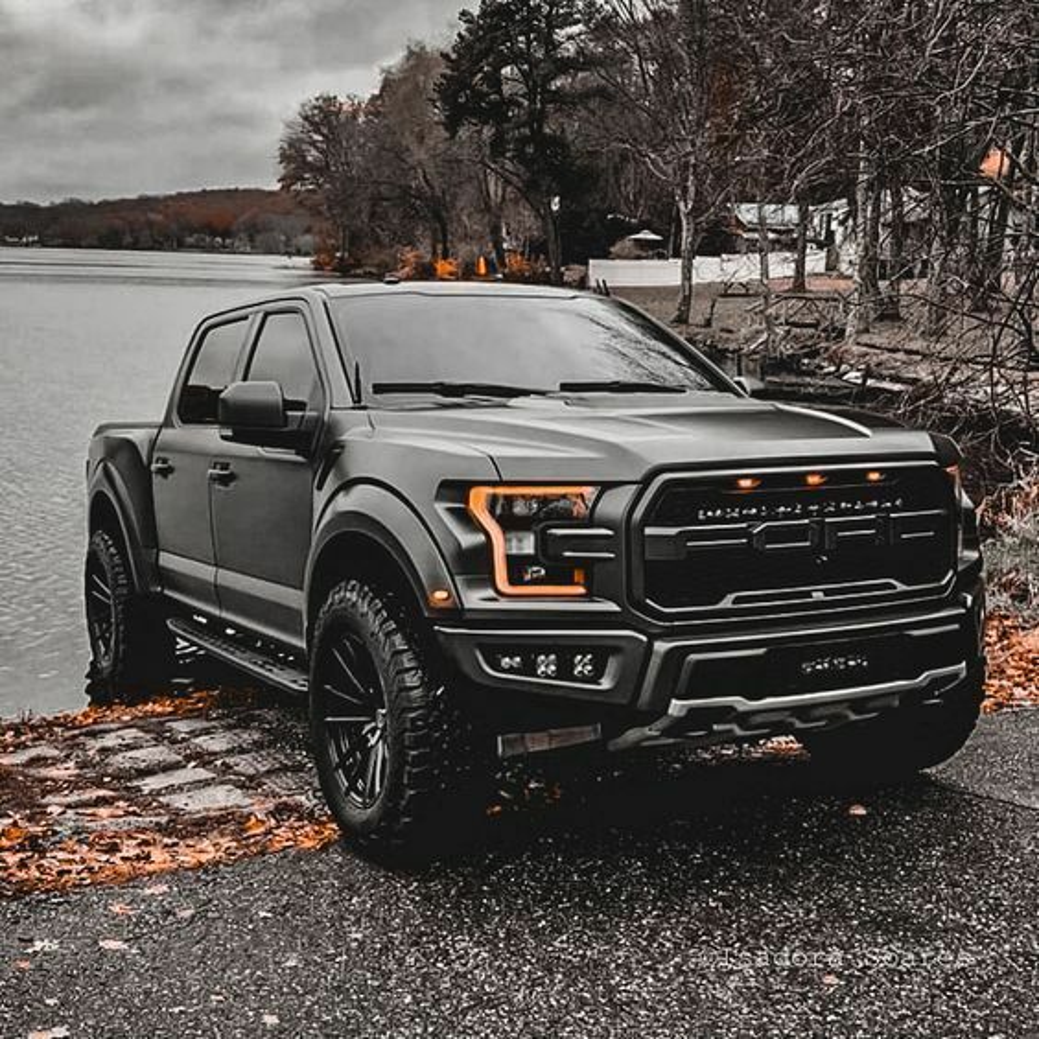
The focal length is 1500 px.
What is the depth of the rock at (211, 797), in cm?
596.1
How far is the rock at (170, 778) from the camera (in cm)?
637.1
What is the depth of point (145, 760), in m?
6.840
